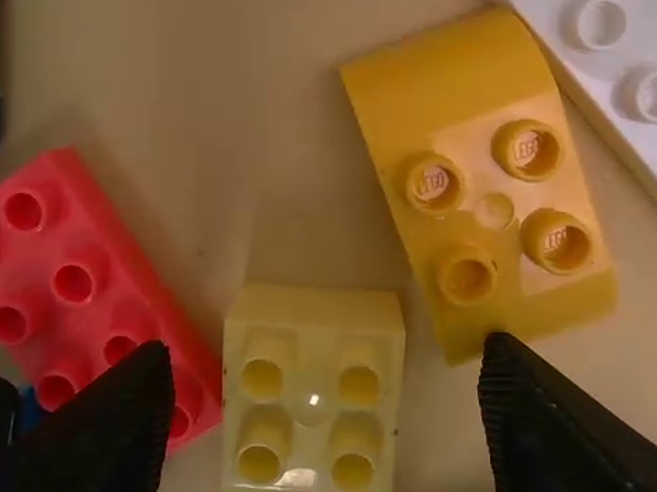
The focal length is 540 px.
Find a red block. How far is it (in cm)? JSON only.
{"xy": [79, 277], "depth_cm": 10.6}
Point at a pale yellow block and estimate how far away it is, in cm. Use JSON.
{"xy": [312, 387], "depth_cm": 9.6}
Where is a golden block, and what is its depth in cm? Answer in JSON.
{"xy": [479, 181], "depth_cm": 9.2}
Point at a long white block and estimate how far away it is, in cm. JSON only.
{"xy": [645, 57], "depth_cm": 9.6}
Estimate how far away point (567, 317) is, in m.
0.095
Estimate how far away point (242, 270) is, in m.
0.116
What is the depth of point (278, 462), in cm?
9.8
